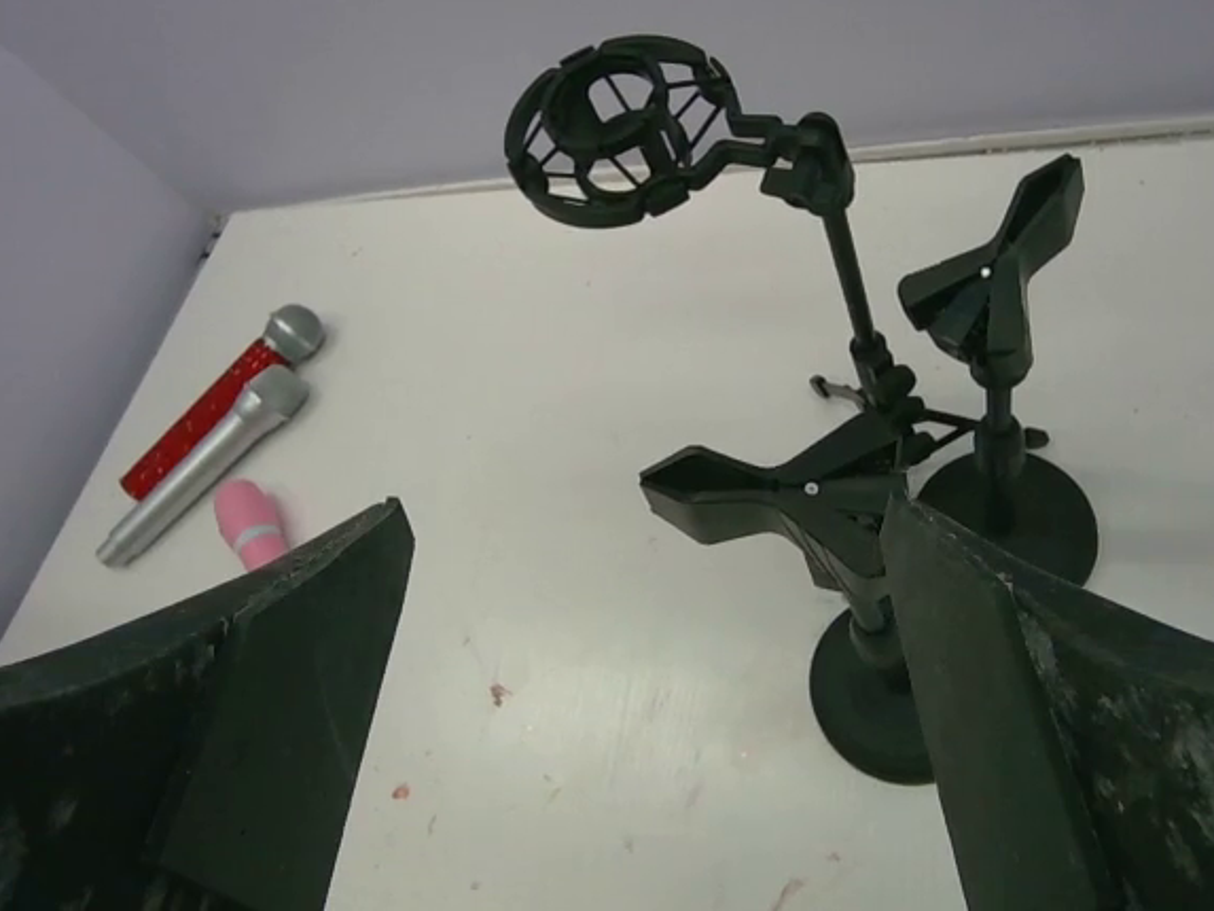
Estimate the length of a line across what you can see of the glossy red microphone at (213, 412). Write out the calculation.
Real span ~ 23.0 cm
Edge pixels: (131, 495), (312, 314)
Apparent span = sqrt((312 - 131)**2 + (495 - 314)**2) = 256 px
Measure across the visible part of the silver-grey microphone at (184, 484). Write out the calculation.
Real span ~ 23.8 cm
Edge pixels: (106, 563), (295, 374)
Apparent span = sqrt((295 - 106)**2 + (563 - 374)**2) = 267 px
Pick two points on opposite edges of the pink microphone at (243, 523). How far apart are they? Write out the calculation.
Real span ~ 4.8 cm
Edge pixels: (222, 534), (277, 507)
Apparent span = sqrt((277 - 222)**2 + (534 - 507)**2) = 61 px
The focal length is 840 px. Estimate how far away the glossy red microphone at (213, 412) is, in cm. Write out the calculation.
Distance from the camera = focal length * real span / apparent span = 840 * 23.0 / 256 = 75.5 cm
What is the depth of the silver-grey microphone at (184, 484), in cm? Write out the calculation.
Distance from the camera = focal length * real span / apparent span = 840 * 23.8 / 267 = 74.9 cm
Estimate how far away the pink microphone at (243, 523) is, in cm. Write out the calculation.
Distance from the camera = focal length * real span / apparent span = 840 * 4.8 / 61 = 66.1 cm
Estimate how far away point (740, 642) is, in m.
0.544
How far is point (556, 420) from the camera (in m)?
0.678
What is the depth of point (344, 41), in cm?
72.7
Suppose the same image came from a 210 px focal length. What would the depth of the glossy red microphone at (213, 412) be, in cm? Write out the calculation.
Distance from the camera = focal length * real span / apparent span = 210 * 23.0 / 256 = 18.9 cm
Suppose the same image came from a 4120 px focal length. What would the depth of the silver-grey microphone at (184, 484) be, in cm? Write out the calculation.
Distance from the camera = focal length * real span / apparent span = 4120 * 23.8 / 267 = 367.3 cm
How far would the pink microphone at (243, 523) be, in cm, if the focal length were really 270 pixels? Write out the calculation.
Distance from the camera = focal length * real span / apparent span = 270 * 4.8 / 61 = 21.2 cm
